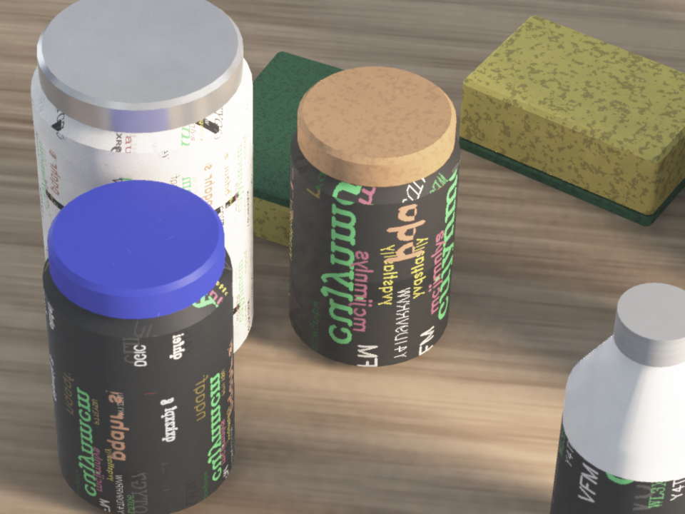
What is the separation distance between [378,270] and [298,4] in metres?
0.283

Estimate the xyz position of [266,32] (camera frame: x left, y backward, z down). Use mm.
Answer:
(39, -1150, -115)

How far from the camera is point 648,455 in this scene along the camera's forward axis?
0.801 m

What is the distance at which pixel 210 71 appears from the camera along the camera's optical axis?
0.874m

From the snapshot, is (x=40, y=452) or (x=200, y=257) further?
(x=40, y=452)

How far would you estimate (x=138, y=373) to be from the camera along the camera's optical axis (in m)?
0.842

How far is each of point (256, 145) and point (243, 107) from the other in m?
0.144

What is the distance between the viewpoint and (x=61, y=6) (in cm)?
116.3

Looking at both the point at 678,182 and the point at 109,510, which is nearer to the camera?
the point at 109,510

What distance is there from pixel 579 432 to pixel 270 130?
0.285 meters

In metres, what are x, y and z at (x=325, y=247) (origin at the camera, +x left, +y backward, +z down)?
(0.007, -0.924, -0.004)

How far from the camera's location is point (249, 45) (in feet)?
3.746

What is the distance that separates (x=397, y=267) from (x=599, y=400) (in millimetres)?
146

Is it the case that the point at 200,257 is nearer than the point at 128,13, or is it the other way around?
the point at 200,257

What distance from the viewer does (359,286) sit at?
93.1 centimetres

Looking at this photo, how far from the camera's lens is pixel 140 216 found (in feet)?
2.790

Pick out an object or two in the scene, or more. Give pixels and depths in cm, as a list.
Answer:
- sponge (580,118): 103.6 cm

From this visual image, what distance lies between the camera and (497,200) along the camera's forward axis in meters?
1.055
